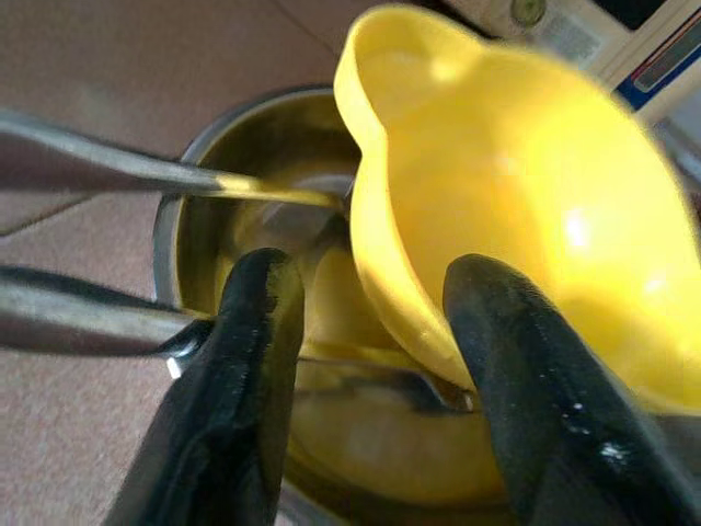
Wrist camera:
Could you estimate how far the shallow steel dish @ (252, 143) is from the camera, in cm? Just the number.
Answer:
17.3
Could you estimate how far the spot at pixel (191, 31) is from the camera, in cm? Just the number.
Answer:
20.6
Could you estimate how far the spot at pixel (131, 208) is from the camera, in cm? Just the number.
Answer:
14.2
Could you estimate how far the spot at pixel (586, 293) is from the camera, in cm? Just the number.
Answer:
18.0
